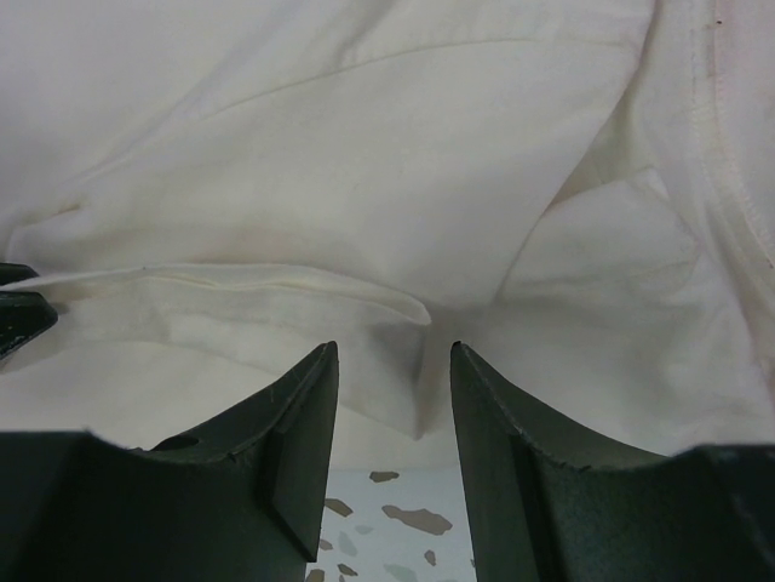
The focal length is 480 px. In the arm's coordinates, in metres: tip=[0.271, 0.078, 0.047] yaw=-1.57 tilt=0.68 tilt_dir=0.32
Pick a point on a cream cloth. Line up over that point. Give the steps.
Cream cloth: pixel (363, 146)
Spot straight below the gripper: (412, 329)
Error right in the picture ≈ -0.019 m
Error up in the picture ≈ 0.066 m
Picture right, in the arm's axes = (cos(yaw), sin(yaw)) = (cos(-1.57), sin(-1.57)) = (0.001, -1.000)
Picture up, in the arm's axes = (-sin(yaw), cos(yaw)) = (1.000, 0.001)
Move = error right × picture right + error up × picture up = -0.019 × (0.001, -1.000) + 0.066 × (1.000, 0.001) = (0.066, 0.019) m
New position = tip + move = (0.271, 0.078) + (0.066, 0.019) = (0.337, 0.097) m
Length of the move = √(0.066² + 0.019²) = 0.069 m
Lined up to begin with (within 0.02 m)? 0.069 ≥ 0.02, so no
